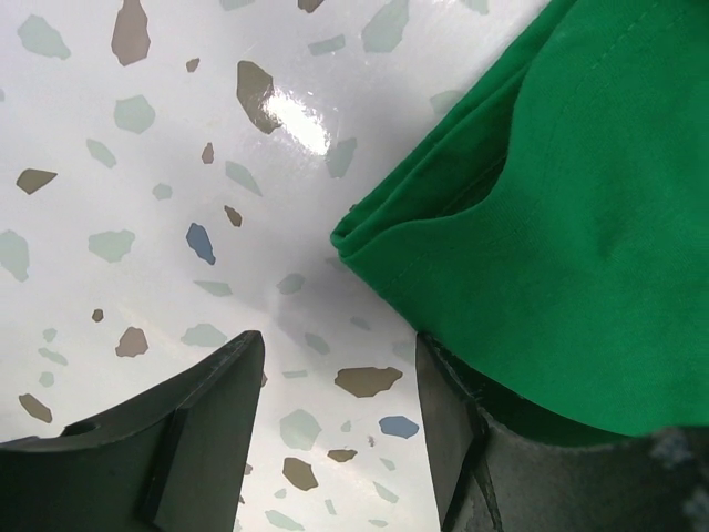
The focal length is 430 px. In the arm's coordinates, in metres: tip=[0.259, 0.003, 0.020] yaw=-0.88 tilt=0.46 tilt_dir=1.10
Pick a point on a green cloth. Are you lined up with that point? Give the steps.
Green cloth: pixel (537, 237)
Where the gripper would land: (345, 323)
Offset right in the picture ≈ 0.060 m
Offset up in the picture ≈ 0.038 m
Picture right, in the arm's axes = (cos(yaw), sin(yaw)) = (cos(-0.88), sin(-0.88)) = (0.637, -0.771)
Picture up, in the arm's axes = (-sin(yaw), cos(yaw)) = (0.771, 0.637)
Move = offset right * picture right + offset up * picture up = 0.060 * (0.637, -0.771) + 0.038 * (0.771, 0.637) = (0.068, -0.022) m
New position = tip + move = (0.259, 0.003) + (0.068, -0.022) = (0.327, -0.019) m
Distance to move = sqrt(0.068^2 + (-0.022)^2) = 0.071 m
Lined up (within 0.02 m)? 0.071 >= 0.02, so no
